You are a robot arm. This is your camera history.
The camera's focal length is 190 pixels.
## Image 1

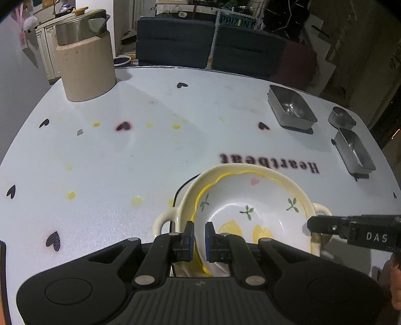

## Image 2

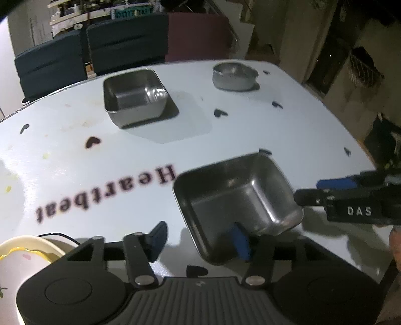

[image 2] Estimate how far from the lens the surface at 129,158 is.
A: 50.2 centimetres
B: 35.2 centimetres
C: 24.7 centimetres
C

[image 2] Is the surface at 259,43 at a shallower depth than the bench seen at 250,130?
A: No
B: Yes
A

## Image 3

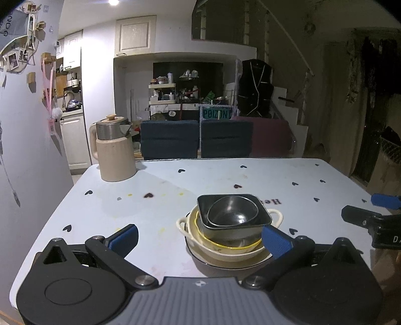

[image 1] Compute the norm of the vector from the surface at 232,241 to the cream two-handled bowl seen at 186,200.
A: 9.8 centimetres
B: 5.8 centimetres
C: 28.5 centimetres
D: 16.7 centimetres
A

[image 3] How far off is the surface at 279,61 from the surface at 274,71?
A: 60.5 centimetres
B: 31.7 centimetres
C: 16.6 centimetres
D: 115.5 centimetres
C

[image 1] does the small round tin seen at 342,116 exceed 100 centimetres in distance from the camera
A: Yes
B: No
B

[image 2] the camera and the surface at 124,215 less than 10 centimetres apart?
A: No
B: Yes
A

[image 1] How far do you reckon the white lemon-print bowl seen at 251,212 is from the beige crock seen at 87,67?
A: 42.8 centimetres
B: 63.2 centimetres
A

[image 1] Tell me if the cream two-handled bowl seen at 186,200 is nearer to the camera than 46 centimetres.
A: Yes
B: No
A

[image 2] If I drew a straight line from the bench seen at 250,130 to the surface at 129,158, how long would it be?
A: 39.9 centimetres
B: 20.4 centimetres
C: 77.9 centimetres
B

